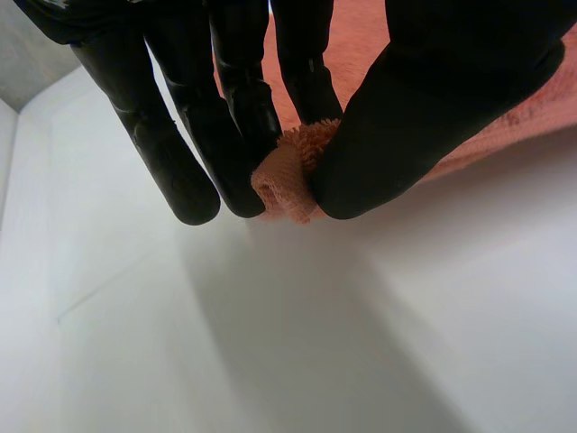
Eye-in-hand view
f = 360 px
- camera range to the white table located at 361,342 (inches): 6.6
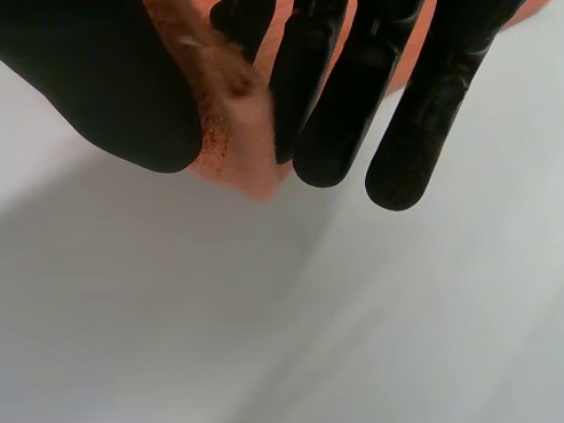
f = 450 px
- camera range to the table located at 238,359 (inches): 7.8
